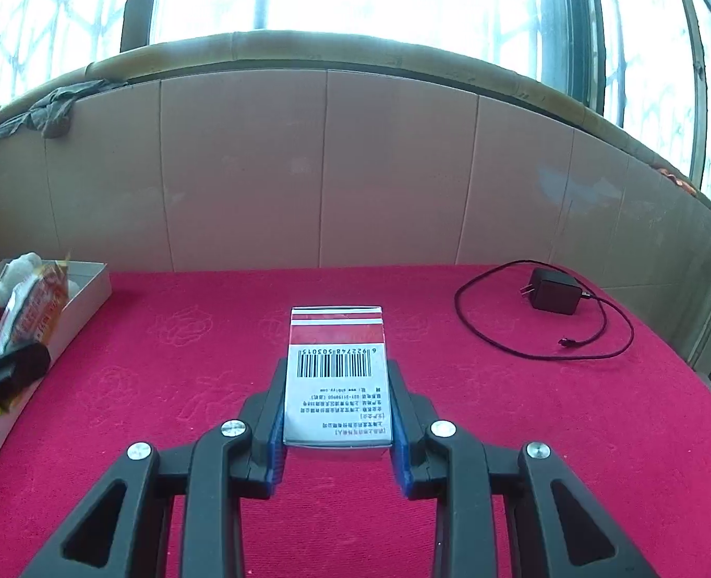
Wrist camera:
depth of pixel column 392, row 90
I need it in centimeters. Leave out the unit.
32.5

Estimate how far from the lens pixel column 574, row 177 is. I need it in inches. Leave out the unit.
16.6

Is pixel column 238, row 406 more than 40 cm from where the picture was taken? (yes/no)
No

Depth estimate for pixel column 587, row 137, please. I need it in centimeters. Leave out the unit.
39.3

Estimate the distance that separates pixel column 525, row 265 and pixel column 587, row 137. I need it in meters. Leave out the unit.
0.256

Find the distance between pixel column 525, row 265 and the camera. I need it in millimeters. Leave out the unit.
467

